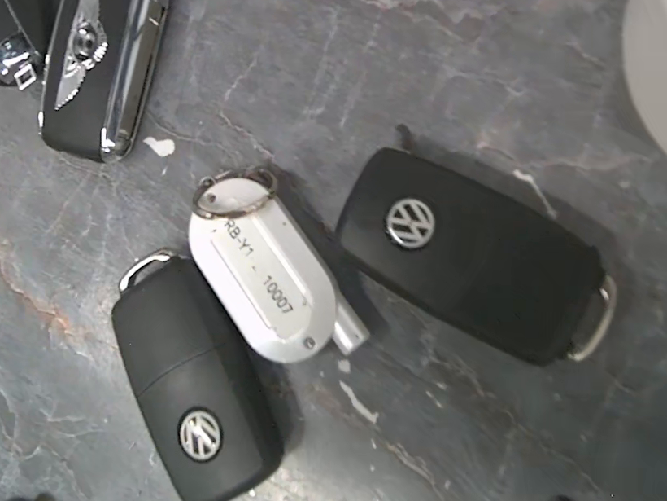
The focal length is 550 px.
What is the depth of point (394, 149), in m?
0.147
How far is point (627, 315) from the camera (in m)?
0.140
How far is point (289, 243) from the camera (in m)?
0.154
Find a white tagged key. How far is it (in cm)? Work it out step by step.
Pixel: (266, 280)
Opposite edges: (207, 180), (318, 352)
Size in pixels = sqrt((318 - 207)^2 + (352 - 180)^2) = 205 px
Real size ≈ 5.7 cm
Distance from the camera = focal length * real size / size in pixels = 550 * 5.7 / 205 = 15.3 cm
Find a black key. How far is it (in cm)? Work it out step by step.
Pixel: (197, 382)
Opposite edges: (138, 404), (257, 356)
Size in pixels = sqrt((257 - 138)^2 + (404 - 356)^2) = 128 px
Real size ≈ 3.6 cm
Distance from the camera = focal length * real size / size in pixels = 550 * 3.6 / 128 = 15.5 cm
